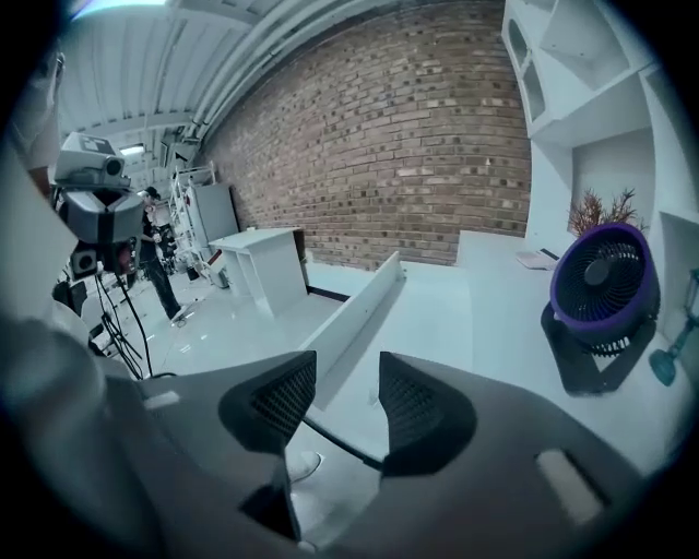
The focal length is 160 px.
- For my depth test, please say which of the surface at (329, 140) and the surface at (393, 132) is the farther object. Reply in plain English.
- The surface at (329, 140) is further away.
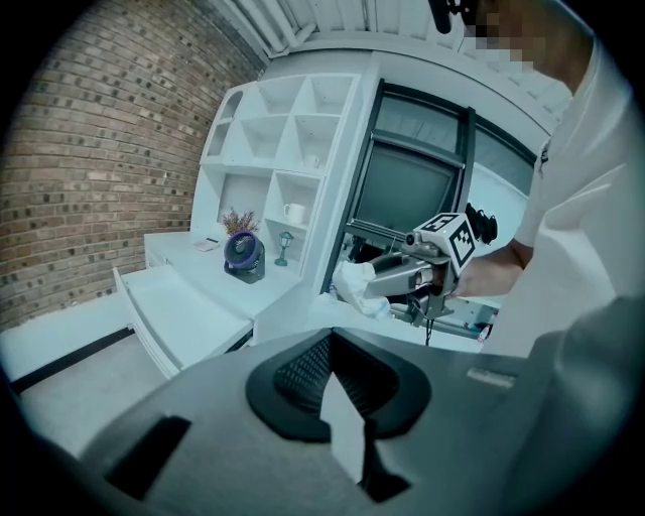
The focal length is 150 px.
- For my depth test, please say which of the surface at (234, 271) and the surface at (203, 186) is the farther object. Reply in plain English.
- The surface at (203, 186) is further away.
